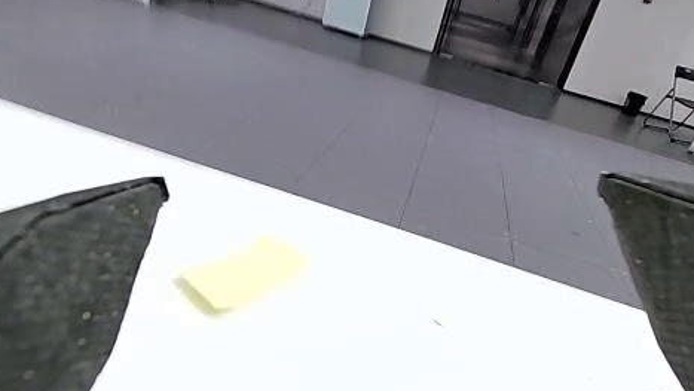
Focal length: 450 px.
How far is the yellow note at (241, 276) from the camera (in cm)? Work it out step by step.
Real span ≈ 9.5 cm
Edge pixels: (189, 298), (300, 252)
Span in pixels = √((300 - 189)² + (298 - 252)²) = 120 px
Distance from the camera = focal length · real span / span in pixels = 450 · 9.5 / 120 = 35.6 cm
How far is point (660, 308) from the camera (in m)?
0.08
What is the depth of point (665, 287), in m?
0.08
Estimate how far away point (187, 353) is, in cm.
27.2
